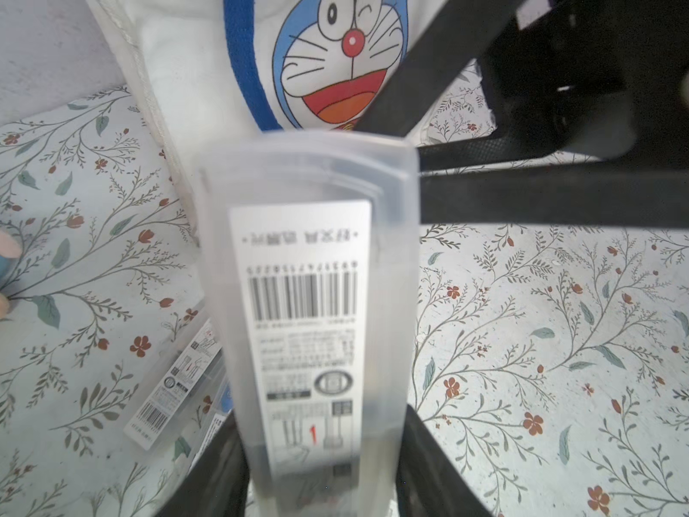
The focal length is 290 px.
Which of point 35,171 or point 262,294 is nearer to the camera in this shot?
point 262,294

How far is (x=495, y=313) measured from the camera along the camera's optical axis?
0.29 meters

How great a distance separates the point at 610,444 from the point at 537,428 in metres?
0.06

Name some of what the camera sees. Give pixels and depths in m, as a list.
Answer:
- canvas bag [187,67]: 0.159 m

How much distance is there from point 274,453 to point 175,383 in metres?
0.20

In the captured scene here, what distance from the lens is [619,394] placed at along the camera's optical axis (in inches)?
10.97

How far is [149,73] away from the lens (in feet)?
0.49

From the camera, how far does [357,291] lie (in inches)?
2.53

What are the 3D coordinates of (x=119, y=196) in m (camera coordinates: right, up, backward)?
(-0.238, 0.061, -0.294)

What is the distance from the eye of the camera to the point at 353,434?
7.8 cm

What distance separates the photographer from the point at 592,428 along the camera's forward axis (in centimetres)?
26.3

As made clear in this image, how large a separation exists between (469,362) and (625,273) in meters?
0.22

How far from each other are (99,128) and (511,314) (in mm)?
497

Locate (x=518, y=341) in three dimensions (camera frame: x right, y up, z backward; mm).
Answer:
(165, -74, -286)

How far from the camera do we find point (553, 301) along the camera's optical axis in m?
0.31

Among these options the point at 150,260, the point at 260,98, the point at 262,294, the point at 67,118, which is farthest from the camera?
the point at 67,118

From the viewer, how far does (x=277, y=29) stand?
0.537ft
